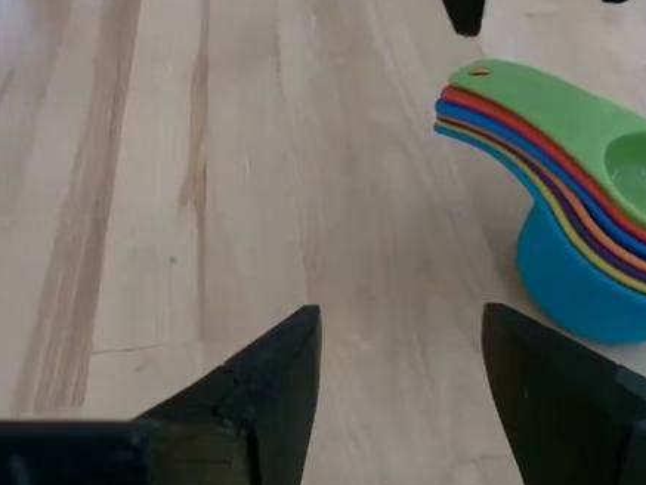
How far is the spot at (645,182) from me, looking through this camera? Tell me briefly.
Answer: 18.2 centimeters from the camera.
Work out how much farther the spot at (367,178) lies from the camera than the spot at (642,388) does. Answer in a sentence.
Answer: The spot at (367,178) is farther by 19.4 centimeters.
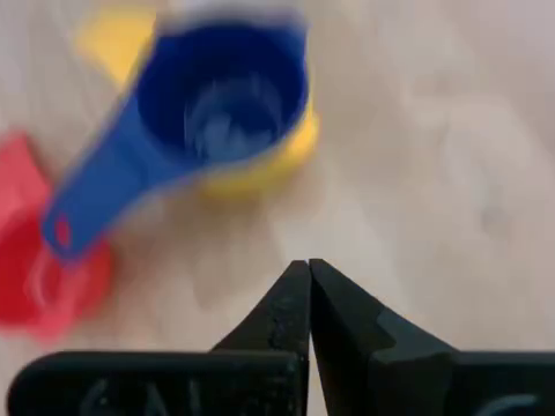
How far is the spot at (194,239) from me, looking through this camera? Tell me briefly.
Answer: 18.9 centimeters from the camera.
